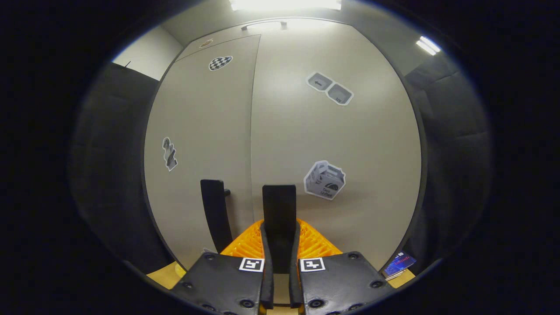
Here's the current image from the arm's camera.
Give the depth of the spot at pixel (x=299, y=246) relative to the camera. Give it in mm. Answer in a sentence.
In camera coordinates, the spot at pixel (x=299, y=246) has a depth of 81 millimetres.
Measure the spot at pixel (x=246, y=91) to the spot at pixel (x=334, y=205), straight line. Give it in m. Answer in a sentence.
distance from the spot at pixel (x=246, y=91) to the spot at pixel (x=334, y=205) is roughly 0.195 metres
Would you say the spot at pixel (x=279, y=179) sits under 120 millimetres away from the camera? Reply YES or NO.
NO
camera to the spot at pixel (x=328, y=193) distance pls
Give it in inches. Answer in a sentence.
The distance from the camera to the spot at pixel (x=328, y=193) is 5.8 inches.
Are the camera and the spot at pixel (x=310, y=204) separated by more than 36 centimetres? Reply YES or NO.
NO
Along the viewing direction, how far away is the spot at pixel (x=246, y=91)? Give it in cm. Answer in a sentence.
Looking through the camera, the spot at pixel (x=246, y=91) is about 16.0 centimetres away.
